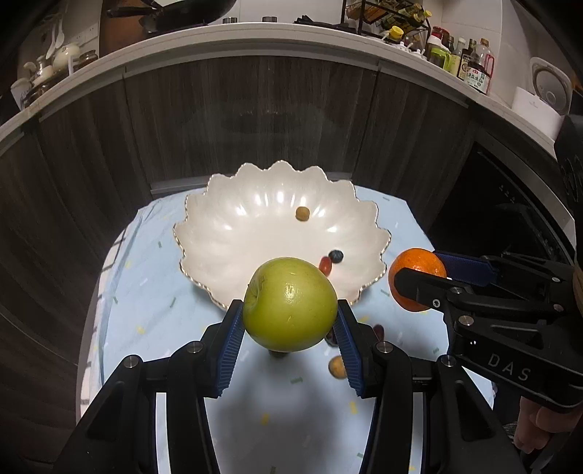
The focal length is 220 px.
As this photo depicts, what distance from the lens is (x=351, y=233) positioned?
341 mm

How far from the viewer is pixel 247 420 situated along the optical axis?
179 millimetres

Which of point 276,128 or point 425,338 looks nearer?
point 425,338

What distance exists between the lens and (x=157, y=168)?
49.5cm

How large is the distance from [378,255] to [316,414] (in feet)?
0.674

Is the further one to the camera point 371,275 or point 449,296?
point 371,275

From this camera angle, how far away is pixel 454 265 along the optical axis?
0.426 feet

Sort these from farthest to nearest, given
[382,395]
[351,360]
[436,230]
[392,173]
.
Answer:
[436,230] > [392,173] > [351,360] > [382,395]

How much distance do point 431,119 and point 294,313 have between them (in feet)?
2.261

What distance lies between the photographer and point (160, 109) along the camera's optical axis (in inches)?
14.91

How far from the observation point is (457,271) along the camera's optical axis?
128mm

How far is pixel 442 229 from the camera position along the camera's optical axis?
28.31 inches

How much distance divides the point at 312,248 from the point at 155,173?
18.58 inches

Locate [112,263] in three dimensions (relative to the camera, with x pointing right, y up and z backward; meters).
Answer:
(-0.294, -0.026, -0.288)

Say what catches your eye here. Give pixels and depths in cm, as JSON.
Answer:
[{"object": "green apple", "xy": [289, 303], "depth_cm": 9.2}]

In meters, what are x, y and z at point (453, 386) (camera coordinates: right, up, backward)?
(0.054, -0.045, -0.047)

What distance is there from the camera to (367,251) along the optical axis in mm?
301

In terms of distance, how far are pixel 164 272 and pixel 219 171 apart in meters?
0.350
